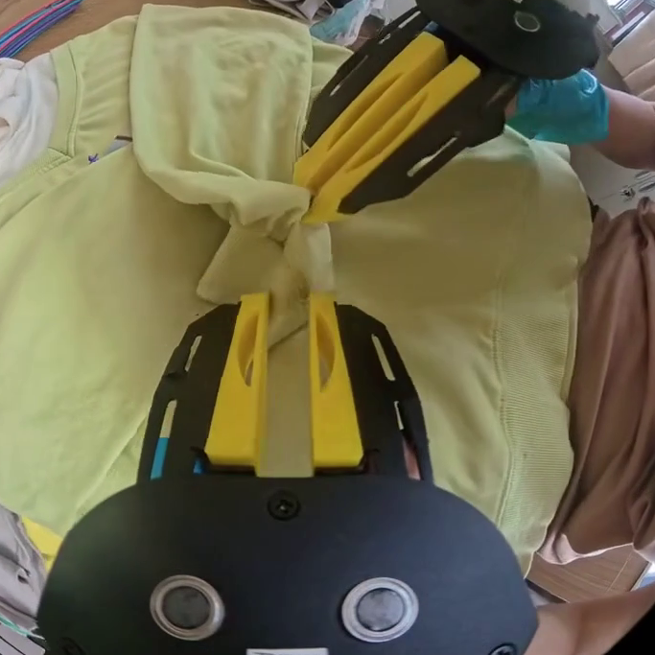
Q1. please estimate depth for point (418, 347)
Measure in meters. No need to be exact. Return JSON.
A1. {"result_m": 0.23}

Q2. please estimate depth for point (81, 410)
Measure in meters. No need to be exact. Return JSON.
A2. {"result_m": 0.15}

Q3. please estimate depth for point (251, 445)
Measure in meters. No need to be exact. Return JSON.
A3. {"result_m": 0.07}

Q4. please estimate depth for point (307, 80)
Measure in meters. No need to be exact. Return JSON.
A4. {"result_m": 0.22}

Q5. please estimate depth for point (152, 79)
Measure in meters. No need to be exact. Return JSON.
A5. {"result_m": 0.17}

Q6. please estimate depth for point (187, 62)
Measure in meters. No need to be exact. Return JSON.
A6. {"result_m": 0.18}

